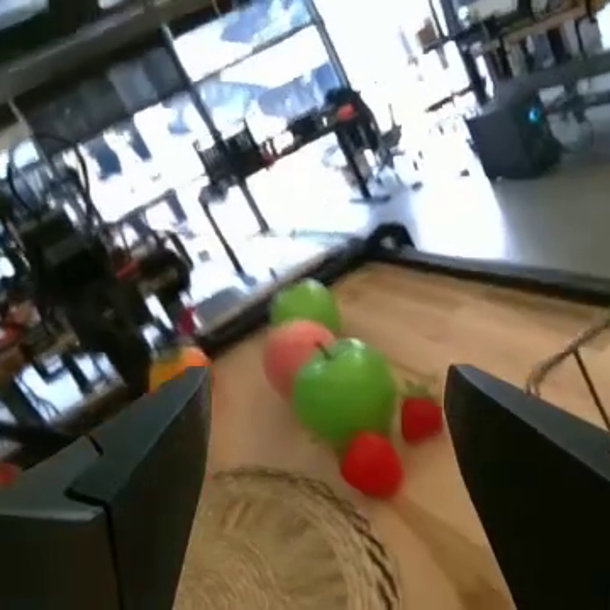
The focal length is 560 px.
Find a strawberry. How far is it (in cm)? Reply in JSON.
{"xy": [419, 412], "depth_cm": 41.3}
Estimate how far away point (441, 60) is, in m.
3.747
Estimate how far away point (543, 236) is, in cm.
275.7
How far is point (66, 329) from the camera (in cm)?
55.2
